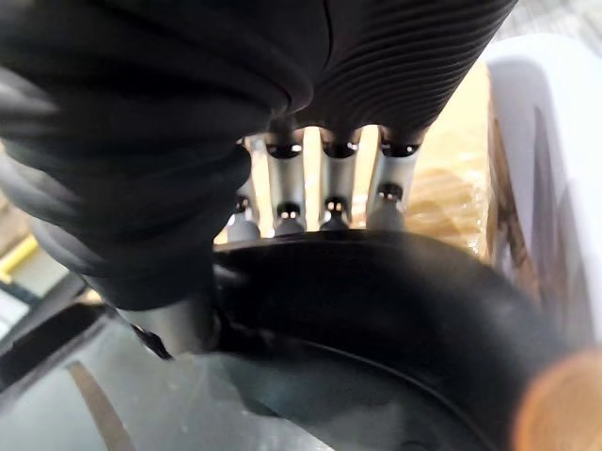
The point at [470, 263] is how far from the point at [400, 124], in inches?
2.1 inches
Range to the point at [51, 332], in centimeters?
13.3 centimeters
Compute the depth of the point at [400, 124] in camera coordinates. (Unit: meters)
0.092 meters
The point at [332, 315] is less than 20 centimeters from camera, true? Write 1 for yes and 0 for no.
1
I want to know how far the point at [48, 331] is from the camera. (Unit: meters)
0.133 meters
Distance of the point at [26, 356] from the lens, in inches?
5.0 inches
